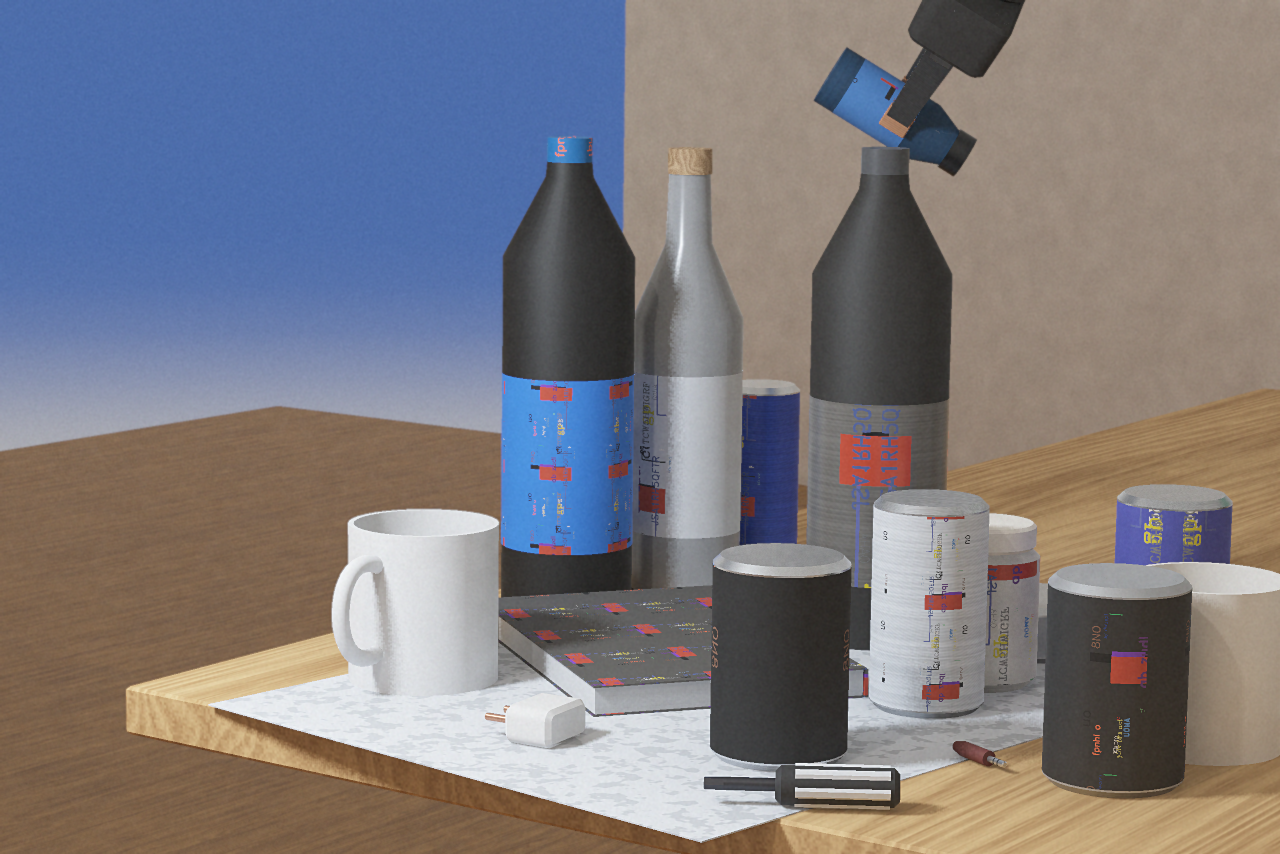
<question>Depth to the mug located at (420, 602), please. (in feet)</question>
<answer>5.5 ft</answer>
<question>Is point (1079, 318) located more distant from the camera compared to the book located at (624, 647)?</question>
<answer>Yes</answer>
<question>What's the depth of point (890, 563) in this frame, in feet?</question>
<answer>5.4 ft</answer>
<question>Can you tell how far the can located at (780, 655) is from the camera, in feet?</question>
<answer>5.0 ft</answer>
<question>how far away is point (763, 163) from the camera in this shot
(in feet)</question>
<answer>22.6 ft</answer>
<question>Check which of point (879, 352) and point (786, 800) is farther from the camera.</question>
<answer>Point (879, 352)</answer>
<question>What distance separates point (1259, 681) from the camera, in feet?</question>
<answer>5.1 ft</answer>
